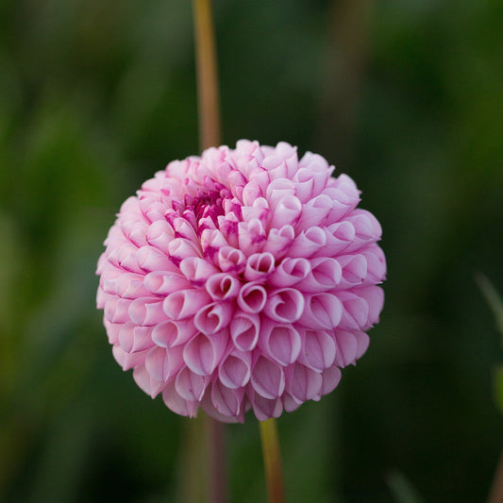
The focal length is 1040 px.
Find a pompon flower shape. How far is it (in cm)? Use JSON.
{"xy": [242, 281], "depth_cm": 20.9}
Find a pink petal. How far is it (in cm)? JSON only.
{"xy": [185, 303], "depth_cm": 19.9}
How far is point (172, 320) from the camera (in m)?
0.201
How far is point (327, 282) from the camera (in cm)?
20.3
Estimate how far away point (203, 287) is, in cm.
20.4
